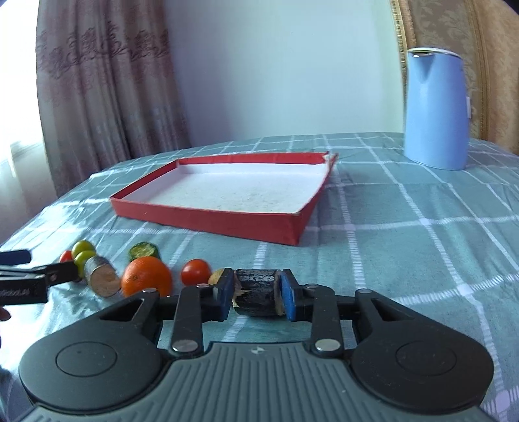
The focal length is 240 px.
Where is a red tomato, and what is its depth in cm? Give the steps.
Position in the image: (195, 272)
Edges: (180, 273), (211, 270)
Span in the image = sqrt((211 - 180)**2 + (273 - 270)**2) = 31 px
Actual span ~ 2.7 cm
Depth = focal length * actual span / span in the image = 240 * 2.7 / 31 = 20.9 cm
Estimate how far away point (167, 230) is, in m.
0.298
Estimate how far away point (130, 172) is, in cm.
61.0
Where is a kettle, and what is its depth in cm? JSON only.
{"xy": [436, 110], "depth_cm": 31.7}
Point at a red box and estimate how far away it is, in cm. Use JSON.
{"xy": [208, 217], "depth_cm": 25.8}
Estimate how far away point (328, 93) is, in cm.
98.9
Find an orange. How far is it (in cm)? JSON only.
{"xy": [147, 281], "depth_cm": 16.8}
